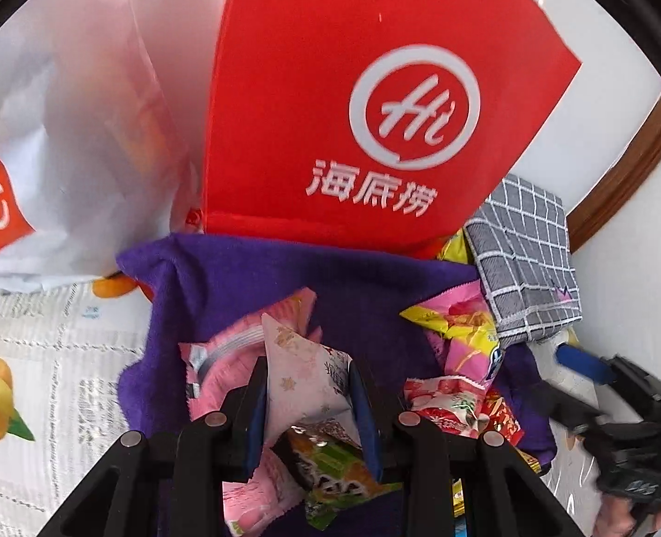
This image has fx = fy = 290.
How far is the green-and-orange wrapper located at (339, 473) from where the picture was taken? 0.102 meters
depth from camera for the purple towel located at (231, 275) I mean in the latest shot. 0.191 meters
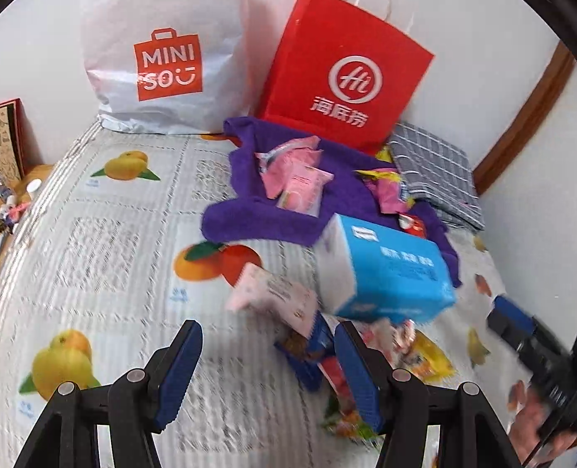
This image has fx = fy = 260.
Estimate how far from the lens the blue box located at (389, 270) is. 0.214 meters
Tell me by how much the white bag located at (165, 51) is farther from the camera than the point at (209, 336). 0.052 meters
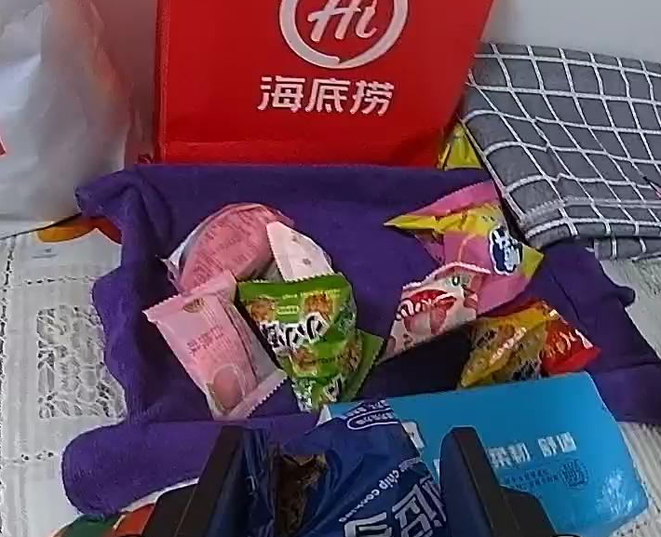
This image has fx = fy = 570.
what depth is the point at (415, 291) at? 0.346 meters
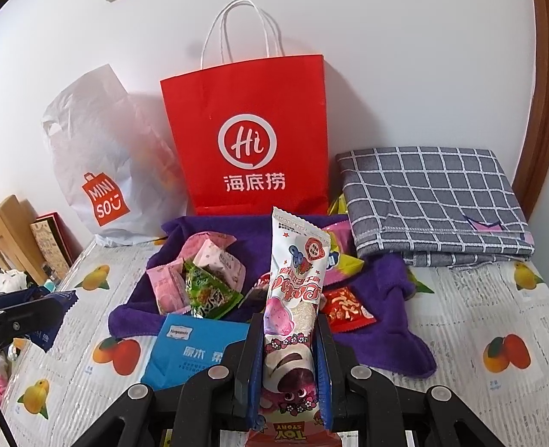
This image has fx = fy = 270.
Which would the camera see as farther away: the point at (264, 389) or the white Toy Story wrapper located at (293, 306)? the white Toy Story wrapper located at (293, 306)
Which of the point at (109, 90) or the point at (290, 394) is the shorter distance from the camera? the point at (290, 394)
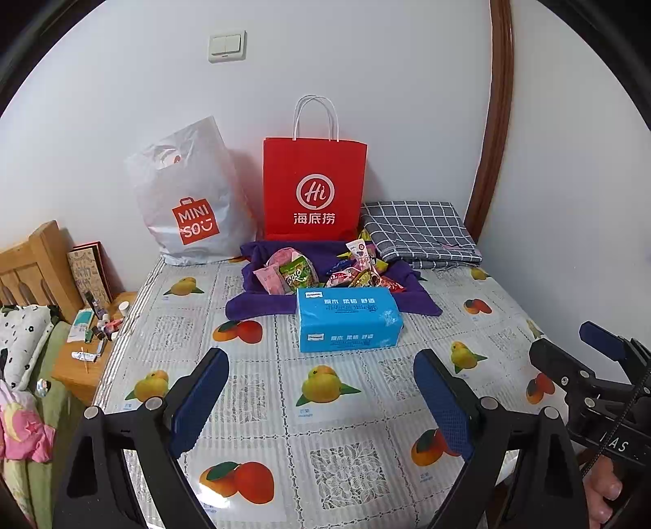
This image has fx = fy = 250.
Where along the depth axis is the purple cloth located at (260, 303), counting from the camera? 0.405 meters
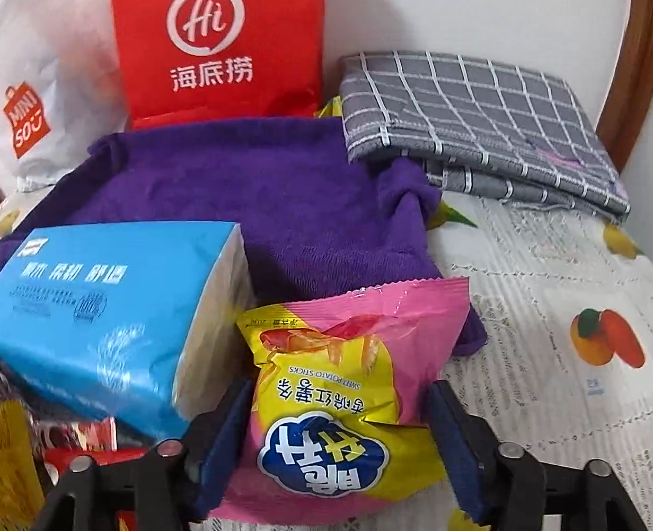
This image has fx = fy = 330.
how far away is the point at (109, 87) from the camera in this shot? 0.297 meters
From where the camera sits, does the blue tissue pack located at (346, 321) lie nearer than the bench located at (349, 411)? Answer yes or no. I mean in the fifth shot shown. no
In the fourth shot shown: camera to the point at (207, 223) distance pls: 0.429 meters
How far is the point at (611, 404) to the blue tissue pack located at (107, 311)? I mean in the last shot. 0.258 meters
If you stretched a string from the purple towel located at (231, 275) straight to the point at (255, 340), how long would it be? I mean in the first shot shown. 0.075 meters
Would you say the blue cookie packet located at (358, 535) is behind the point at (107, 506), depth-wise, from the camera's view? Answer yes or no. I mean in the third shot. no
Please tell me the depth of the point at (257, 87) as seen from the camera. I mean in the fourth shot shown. 0.312 meters
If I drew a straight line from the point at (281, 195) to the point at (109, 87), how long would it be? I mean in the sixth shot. 0.294 meters
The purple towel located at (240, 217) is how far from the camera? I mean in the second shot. 0.234 meters
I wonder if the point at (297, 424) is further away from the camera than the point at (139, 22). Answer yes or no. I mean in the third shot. no
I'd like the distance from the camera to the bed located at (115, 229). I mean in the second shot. 0.202 meters
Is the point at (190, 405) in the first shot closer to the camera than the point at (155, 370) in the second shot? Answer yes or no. no
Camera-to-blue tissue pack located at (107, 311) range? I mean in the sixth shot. 0.099 meters
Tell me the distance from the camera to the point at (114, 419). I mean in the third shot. 0.278 meters
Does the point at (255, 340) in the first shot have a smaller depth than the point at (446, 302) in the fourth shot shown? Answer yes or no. yes
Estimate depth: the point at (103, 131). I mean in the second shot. 0.290 meters
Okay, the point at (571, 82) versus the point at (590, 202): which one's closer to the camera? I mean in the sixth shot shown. the point at (590, 202)
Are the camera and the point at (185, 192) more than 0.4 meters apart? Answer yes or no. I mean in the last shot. no
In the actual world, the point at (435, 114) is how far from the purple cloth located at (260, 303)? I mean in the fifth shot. 0.675 meters
